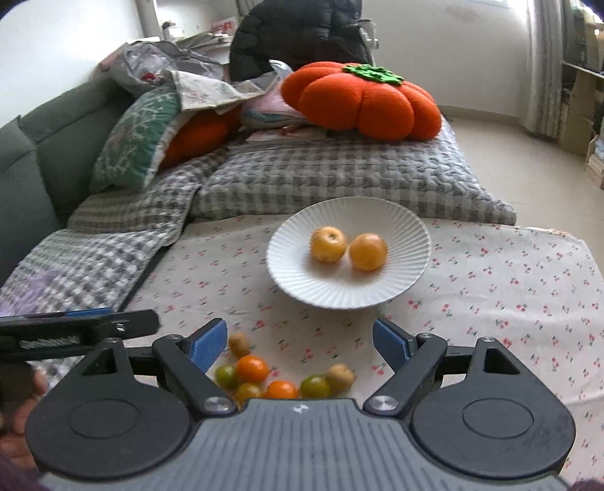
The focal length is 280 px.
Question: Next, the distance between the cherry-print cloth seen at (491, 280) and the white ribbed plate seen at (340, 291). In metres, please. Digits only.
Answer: 0.217

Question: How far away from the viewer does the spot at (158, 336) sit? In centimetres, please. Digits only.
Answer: 35.4

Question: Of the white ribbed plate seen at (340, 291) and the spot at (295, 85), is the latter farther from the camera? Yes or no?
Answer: Yes.

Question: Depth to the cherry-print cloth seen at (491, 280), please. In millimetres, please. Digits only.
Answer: 322

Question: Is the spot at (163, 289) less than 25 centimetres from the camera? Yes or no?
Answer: No.

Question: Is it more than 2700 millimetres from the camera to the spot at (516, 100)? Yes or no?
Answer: No.

